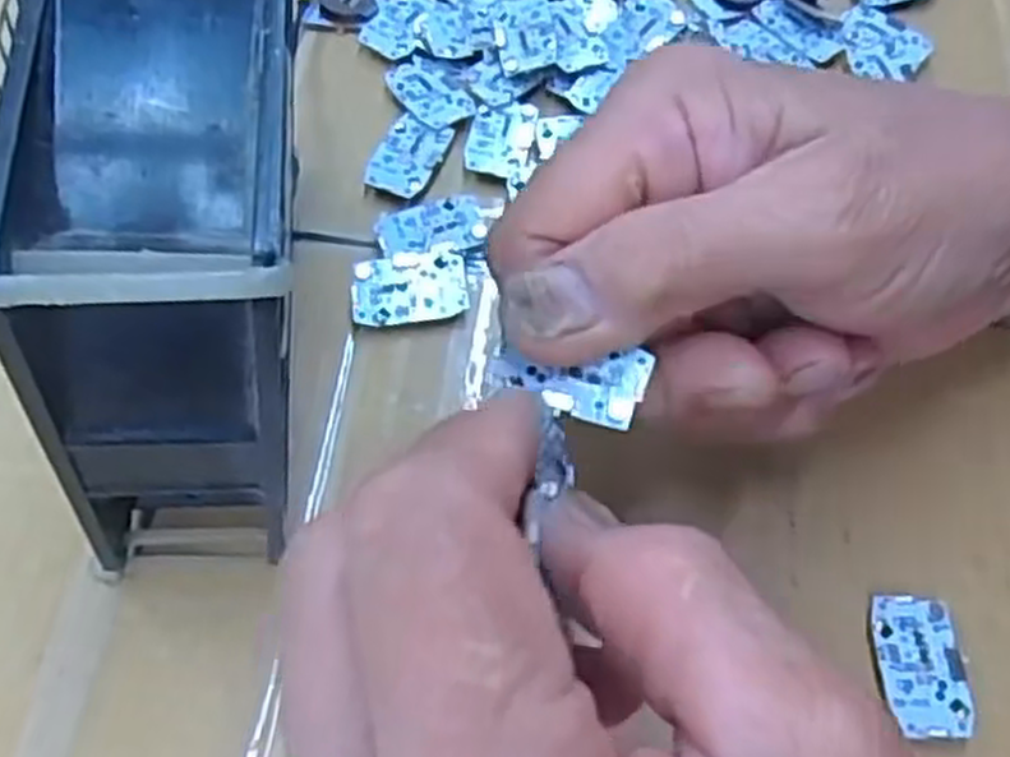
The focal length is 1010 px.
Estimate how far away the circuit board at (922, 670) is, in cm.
22.3
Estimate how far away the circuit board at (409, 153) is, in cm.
28.8
